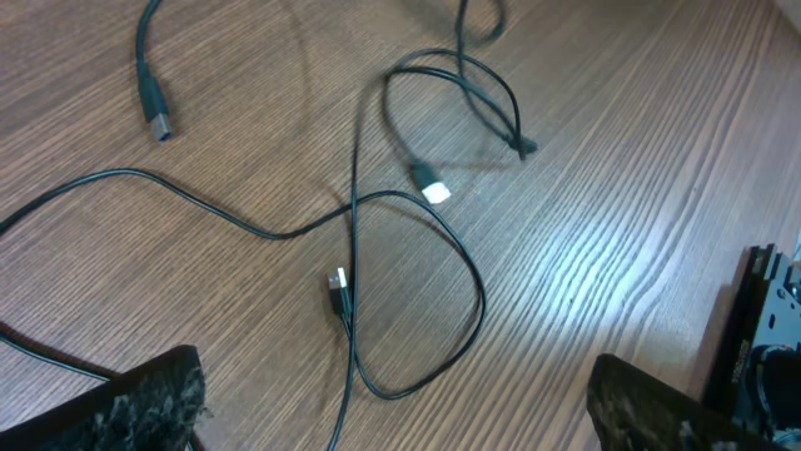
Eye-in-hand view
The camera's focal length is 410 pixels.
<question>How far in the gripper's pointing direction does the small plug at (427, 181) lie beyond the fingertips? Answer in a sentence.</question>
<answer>The forward offset of the small plug at (427, 181) from the gripper's fingertips along the gripper's pointing direction is 21.7 cm.</answer>
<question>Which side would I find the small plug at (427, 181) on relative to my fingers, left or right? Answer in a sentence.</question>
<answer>From the hand's current position, the small plug at (427, 181) is to the right.</answer>
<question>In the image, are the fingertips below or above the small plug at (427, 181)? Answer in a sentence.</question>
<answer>In the image, the fingertips are below the small plug at (427, 181).</answer>
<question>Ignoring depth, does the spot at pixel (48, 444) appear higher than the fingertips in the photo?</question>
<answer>No.</answer>
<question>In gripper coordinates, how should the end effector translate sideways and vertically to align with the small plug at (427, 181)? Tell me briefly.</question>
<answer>You'd move 2.0 cm right and 3.1 cm down.</answer>
